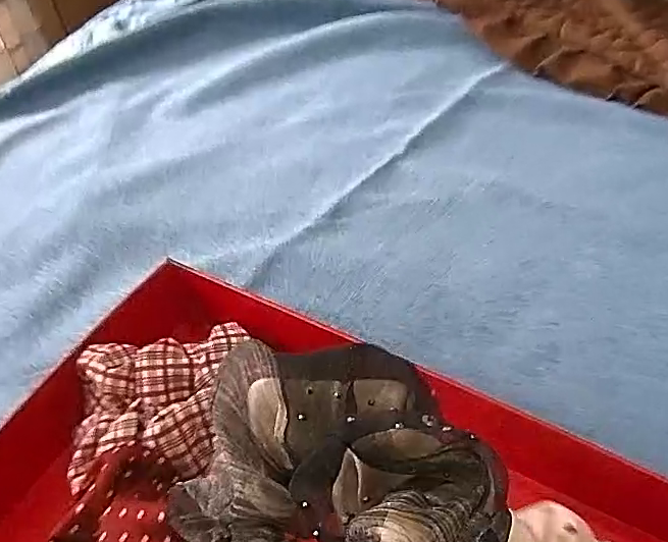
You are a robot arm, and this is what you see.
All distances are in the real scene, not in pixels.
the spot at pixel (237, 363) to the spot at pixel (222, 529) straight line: 4.5 centimeters
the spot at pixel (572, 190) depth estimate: 31.7 centimeters
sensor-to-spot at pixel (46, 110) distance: 51.8 centimeters
